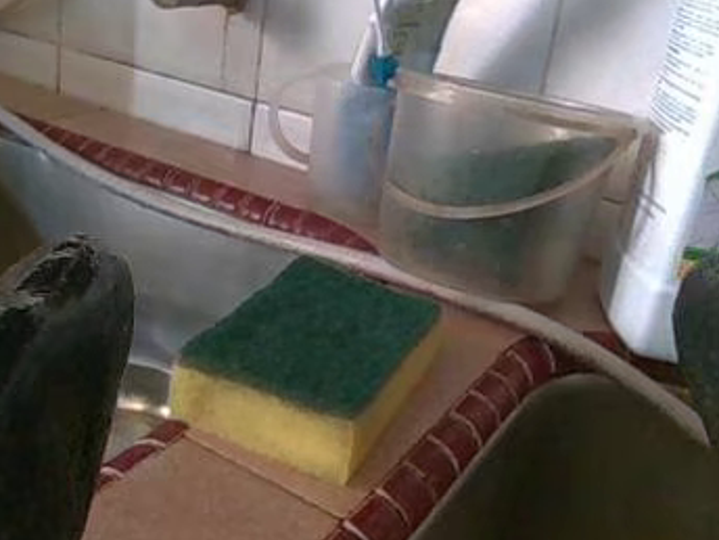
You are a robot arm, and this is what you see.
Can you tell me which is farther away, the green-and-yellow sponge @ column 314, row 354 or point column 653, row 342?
Point column 653, row 342
